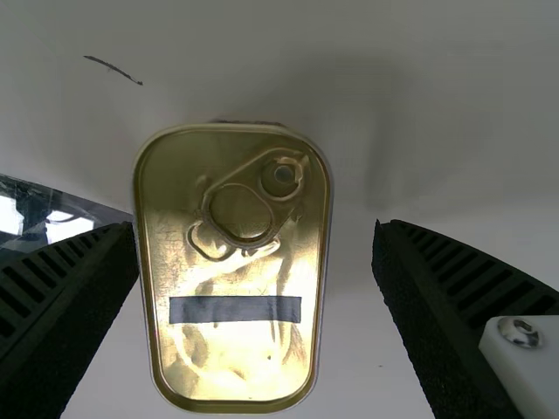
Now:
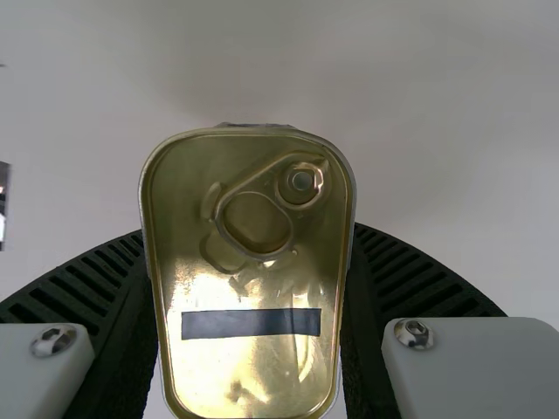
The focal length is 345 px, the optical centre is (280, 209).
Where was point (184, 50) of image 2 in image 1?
[398, 67]
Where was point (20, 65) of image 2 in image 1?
[160, 81]
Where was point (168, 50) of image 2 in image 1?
[374, 66]
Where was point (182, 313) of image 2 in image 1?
moved
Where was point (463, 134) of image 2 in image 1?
out of view
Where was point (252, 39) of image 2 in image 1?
[494, 57]
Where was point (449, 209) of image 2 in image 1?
out of view
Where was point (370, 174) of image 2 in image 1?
out of view
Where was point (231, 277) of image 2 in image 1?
moved
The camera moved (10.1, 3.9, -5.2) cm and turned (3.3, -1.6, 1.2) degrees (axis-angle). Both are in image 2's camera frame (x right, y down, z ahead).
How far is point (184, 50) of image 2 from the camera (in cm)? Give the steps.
Same point in image 1: (398, 67)
Lens distortion: small
Without the rotation = (398, 67) rotated by (-3.3, 1.6, -1.2) degrees = (403, 86)
Disparity in x = 403 - 184 = 219 px
Pixels from centre = 403 - 280 = 123 px
Depth = (focal length × move right - pixels from centre × move ahead) / disparity = (345 × 10.1 - 123 × (-5.2)) / 219 = (3484.5 - (-639.6)) / 219 = 4124.1 / 219 = 18.8 cm
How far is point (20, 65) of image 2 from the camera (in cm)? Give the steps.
Same point in image 1: (160, 81)
Lens distortion: small
Without the rotation = (160, 81) rotated by (-3.3, 1.6, -1.2) degrees = (170, 107)
Disparity in x = 170 - 20 = 150 px
Pixels from centre = 170 - 280 = -110 px
Depth = (focal length × move right - pixels from centre × move ahead) / disparity = (345 × 10.1 - (-110) × (-5.2)) / 150 = (3484.5 - 572) / 150 = 2912.5 / 150 = 19.4 cm
